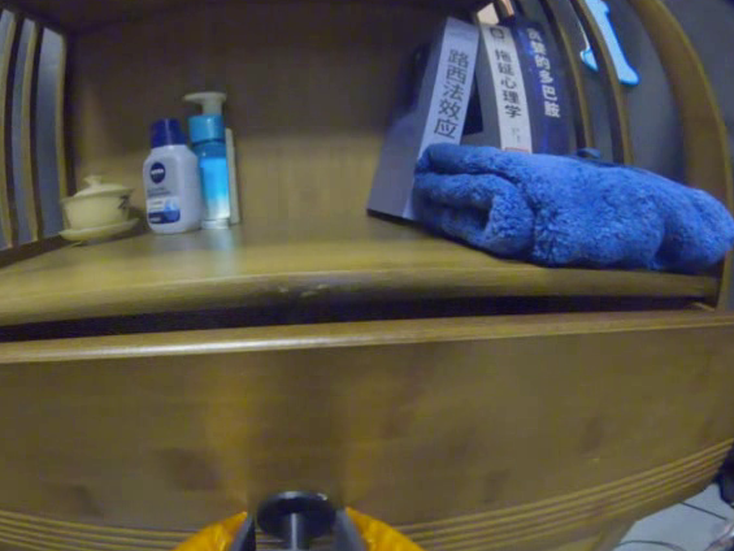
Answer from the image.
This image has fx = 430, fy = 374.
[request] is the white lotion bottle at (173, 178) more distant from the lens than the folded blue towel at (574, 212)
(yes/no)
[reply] yes
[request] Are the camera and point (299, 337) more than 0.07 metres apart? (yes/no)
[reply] yes
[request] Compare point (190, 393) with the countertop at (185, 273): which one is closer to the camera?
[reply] point (190, 393)
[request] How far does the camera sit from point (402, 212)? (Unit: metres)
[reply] 0.375 metres
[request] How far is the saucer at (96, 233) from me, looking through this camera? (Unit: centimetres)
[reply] 37.5 centimetres
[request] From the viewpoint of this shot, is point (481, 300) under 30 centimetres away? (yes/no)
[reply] yes
